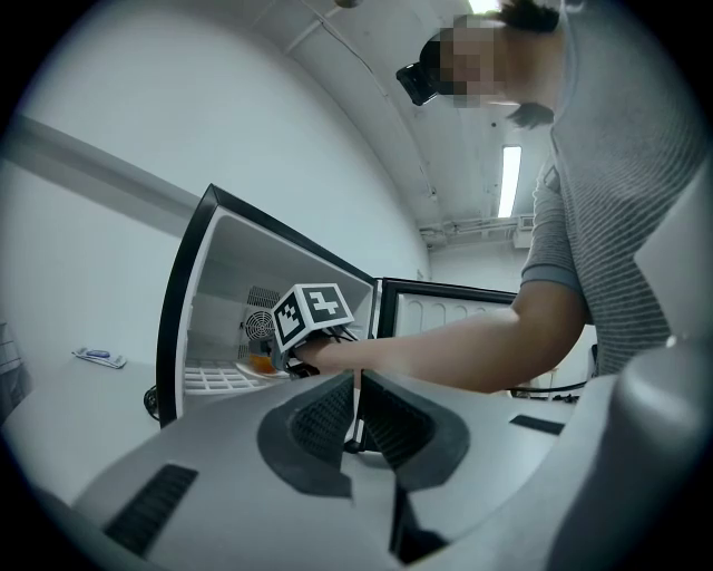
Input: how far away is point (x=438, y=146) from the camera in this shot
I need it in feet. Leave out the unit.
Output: 5.5
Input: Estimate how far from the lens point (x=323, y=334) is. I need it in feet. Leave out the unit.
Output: 0.7
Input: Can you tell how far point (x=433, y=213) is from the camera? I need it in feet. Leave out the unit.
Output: 8.8
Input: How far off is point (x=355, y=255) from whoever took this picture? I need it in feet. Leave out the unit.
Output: 4.7
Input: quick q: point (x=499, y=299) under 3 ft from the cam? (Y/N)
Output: Y.
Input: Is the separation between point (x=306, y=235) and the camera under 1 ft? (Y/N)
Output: N.
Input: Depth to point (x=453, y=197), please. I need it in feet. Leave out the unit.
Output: 7.9
